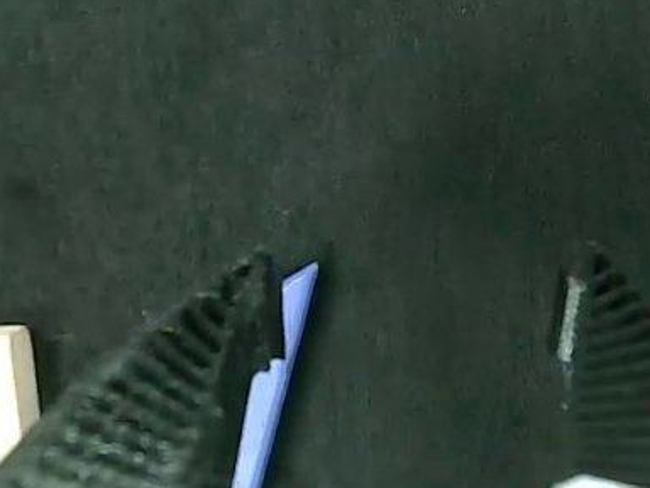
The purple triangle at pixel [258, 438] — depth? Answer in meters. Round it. About 0.16 meters.
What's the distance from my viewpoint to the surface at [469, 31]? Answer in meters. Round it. About 0.16 meters.
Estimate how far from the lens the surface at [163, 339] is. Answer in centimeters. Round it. About 11 centimeters.
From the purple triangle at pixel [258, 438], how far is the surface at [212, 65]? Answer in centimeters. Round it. About 8 centimeters.
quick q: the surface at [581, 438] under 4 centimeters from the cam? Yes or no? No.
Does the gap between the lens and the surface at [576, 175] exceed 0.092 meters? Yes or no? Yes.
